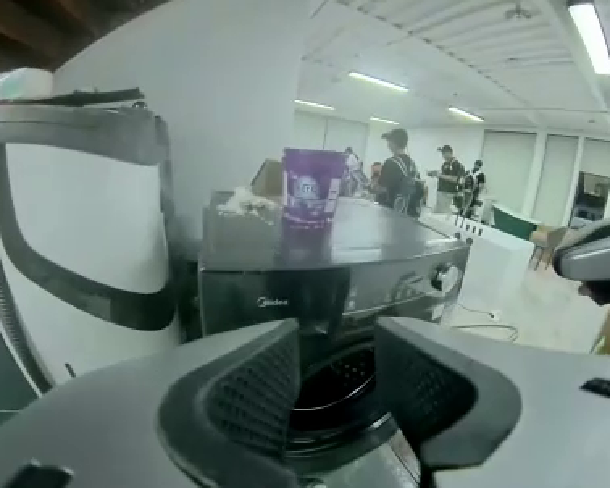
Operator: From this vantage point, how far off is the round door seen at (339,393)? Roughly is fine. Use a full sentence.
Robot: From the look of it, the round door seen at (339,393) is 0.7 meters from the camera.
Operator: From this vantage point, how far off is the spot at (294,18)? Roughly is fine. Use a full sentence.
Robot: From the look of it, the spot at (294,18) is 1.3 meters from the camera.
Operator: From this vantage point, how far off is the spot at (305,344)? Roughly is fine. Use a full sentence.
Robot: From the look of it, the spot at (305,344) is 0.4 meters from the camera.
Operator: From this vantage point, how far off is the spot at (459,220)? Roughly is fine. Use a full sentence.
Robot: From the look of it, the spot at (459,220) is 3.1 meters from the camera.
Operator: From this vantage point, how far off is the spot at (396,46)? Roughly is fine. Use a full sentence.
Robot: From the look of it, the spot at (396,46) is 2.4 meters from the camera.
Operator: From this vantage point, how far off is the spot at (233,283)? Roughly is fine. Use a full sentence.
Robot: From the look of it, the spot at (233,283) is 0.3 meters from the camera.
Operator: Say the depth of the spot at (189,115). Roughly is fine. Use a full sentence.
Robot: From where the picture was taken, the spot at (189,115) is about 1.3 meters away.
